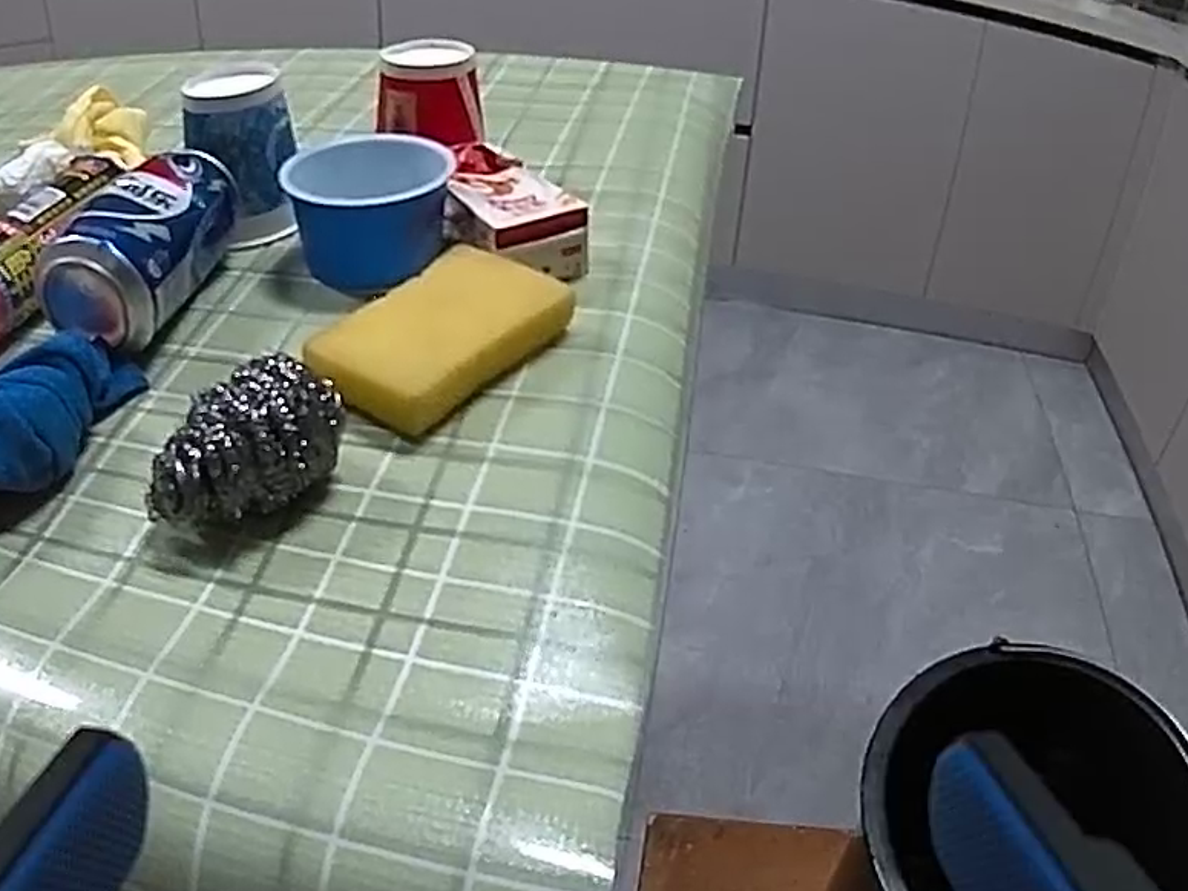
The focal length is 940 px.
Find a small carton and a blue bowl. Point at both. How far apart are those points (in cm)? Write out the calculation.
Small carton: at (523, 215), depth ≈ 41.5 cm
Blue bowl: at (368, 210), depth ≈ 39.5 cm
Offset across the image ≈ 6.8 cm
Depth offset = 41.5 − 39.5 = 2.0 cm
Total distance = √(offset across the image² + depth offset²) = √(6.8² + 2.0²) = 7.1 cm
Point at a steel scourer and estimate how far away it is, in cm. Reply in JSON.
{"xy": [244, 443], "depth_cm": 29.1}
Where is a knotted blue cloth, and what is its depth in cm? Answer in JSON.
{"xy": [6, 439], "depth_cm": 29.4}
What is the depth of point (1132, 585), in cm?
140.6
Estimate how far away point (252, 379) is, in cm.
30.2
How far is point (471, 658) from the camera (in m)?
0.272
